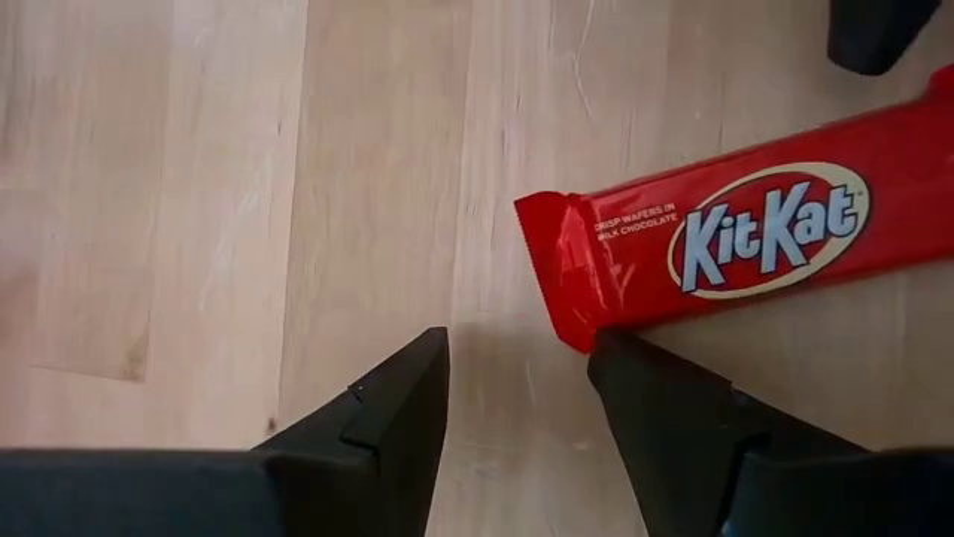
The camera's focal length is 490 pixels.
left or right of the gripper, the red bar? right
Is moving up or moving down in the wrist cam view what aims the gripper at the red bar? up
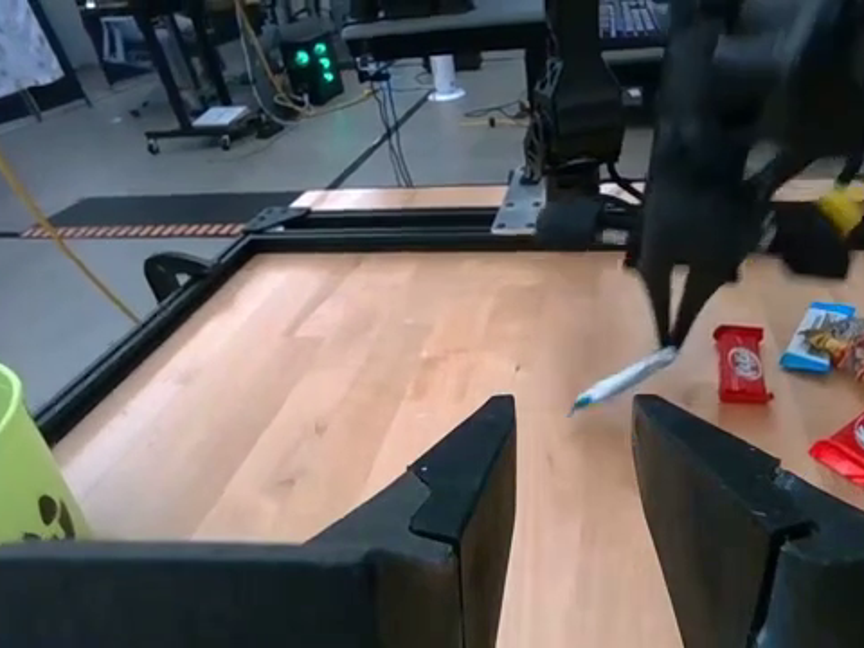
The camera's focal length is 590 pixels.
left or right of the gripper, the green bucket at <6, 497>? left
Is moving up or moving down in the wrist cam view what aims the gripper at the green bucket? down
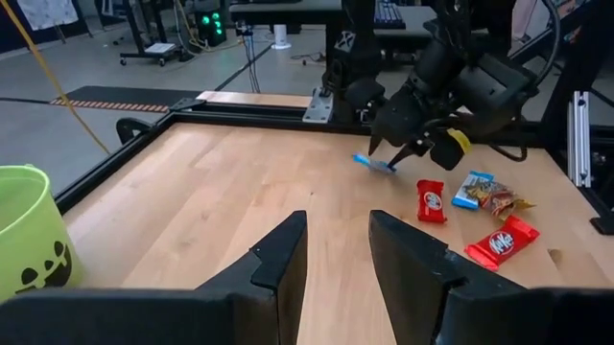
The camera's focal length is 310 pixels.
left or right of the gripper, the green bucket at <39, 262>? left
Is moving up or moving down in the wrist cam view what aims the gripper at the green bucket? down
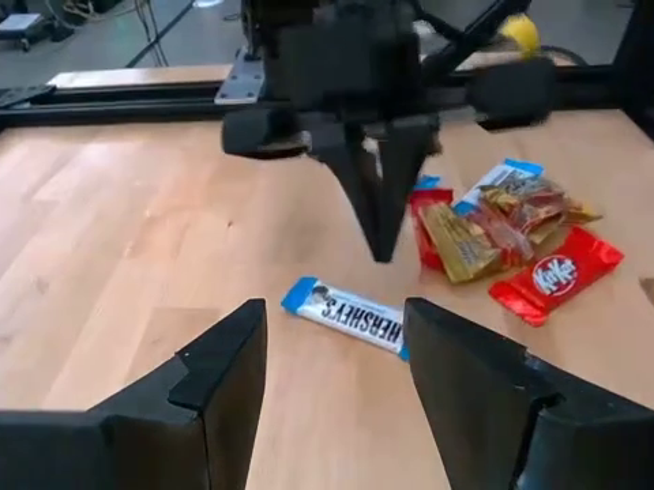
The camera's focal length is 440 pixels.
left or right of the gripper, the red candy bar at <545, 285>? right
